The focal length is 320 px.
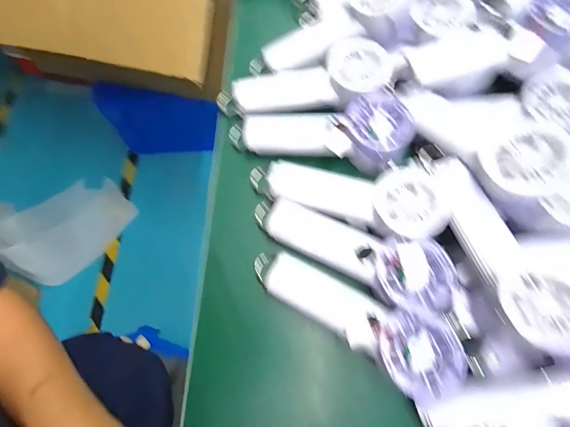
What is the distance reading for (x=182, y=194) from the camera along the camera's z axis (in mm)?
1109

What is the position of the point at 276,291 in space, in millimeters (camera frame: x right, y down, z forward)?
(-8, 76, 311)

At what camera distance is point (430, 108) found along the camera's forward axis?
0.359 metres

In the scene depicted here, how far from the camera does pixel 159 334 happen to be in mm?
1005

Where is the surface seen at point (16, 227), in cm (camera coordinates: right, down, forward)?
(-82.3, 4.3, 98.0)

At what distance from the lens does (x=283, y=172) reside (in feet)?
1.149

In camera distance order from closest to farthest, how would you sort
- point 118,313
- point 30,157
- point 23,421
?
point 23,421
point 118,313
point 30,157

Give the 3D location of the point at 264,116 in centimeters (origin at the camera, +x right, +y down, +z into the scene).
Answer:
(-2.4, -11.3, 37.2)

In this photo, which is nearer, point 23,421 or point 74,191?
point 23,421

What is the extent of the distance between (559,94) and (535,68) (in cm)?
3.7

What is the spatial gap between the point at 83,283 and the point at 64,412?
0.889 m

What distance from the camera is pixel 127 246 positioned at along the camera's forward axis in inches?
41.28

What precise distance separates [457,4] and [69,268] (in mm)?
1153

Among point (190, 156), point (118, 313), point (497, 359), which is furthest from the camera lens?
point (190, 156)

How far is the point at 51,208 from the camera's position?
103.4 cm

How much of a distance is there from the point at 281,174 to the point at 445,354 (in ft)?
0.746

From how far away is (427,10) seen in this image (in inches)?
14.75

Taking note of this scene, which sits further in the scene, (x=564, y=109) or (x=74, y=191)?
(x=74, y=191)

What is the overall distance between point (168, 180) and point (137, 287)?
0.376 meters

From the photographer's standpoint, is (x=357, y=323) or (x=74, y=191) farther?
(x=74, y=191)

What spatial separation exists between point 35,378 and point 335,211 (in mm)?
302

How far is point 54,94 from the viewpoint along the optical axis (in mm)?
1282

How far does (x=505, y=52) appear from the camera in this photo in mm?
311
